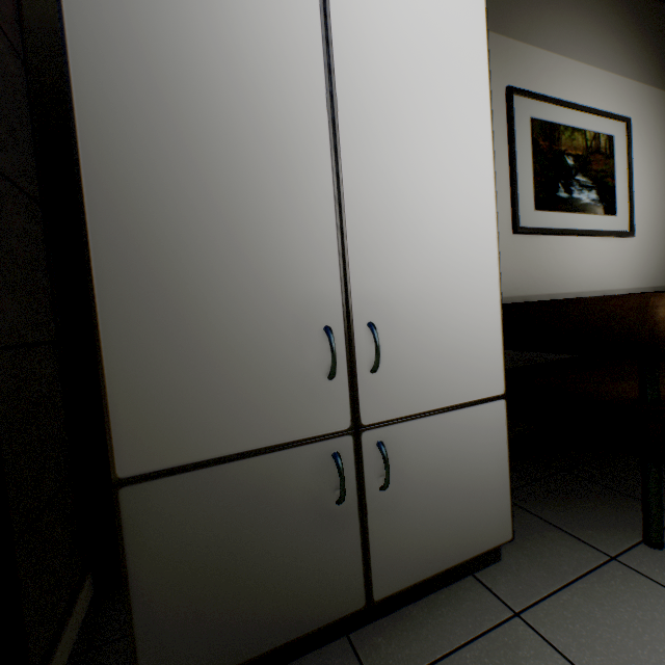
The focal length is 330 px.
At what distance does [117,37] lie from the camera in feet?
2.36

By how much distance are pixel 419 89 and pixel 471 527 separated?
1430 mm

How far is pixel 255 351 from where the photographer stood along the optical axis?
846 mm

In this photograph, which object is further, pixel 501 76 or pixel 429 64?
pixel 501 76

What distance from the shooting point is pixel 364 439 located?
38.2 inches

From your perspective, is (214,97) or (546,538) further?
(546,538)

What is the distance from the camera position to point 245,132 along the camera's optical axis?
2.71 feet

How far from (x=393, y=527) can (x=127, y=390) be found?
84 centimetres

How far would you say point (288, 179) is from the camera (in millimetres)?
871

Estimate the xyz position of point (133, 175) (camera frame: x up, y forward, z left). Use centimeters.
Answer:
(35, 74, 44)

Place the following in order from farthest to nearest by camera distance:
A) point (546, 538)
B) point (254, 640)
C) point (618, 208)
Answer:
point (618, 208) > point (546, 538) > point (254, 640)

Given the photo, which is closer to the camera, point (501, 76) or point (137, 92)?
point (137, 92)

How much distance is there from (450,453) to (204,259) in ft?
3.11

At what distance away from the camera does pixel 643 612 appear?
1.01m

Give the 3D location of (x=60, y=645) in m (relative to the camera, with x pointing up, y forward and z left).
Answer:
(-0.91, 0.97, 0.79)

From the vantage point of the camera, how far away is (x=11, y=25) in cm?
109

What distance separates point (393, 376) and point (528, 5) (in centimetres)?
271

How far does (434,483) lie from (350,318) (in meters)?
0.61

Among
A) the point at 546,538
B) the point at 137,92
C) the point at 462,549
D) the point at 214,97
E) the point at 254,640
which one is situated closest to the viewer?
the point at 137,92

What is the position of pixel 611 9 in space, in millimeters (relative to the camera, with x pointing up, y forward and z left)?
(2386, 2459, -2063)

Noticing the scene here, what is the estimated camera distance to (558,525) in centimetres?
143

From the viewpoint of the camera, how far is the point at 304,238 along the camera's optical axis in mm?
891

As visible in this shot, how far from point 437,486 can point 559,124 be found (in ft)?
8.32
